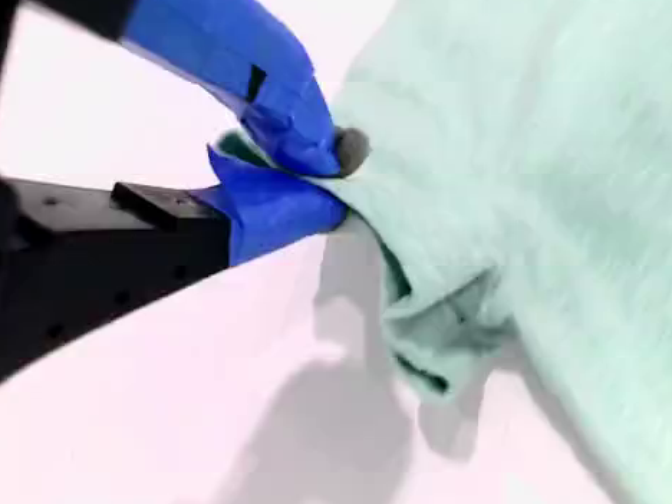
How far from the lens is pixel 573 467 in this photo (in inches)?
5.10

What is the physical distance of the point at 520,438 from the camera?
0.14 m

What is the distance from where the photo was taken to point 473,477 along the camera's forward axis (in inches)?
5.53

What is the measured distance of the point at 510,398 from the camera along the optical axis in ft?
0.47

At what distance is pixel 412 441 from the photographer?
0.503 feet

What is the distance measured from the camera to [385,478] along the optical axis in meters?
0.15

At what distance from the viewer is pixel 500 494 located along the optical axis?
135mm

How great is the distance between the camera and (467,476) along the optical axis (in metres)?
0.14

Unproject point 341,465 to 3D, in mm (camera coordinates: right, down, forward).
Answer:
(2, 59, 162)

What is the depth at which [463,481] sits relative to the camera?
0.14 m

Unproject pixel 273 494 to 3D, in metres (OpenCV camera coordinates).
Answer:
(-0.015, 0.068, 0.170)

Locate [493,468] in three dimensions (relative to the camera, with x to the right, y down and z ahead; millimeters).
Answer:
(35, 52, 139)
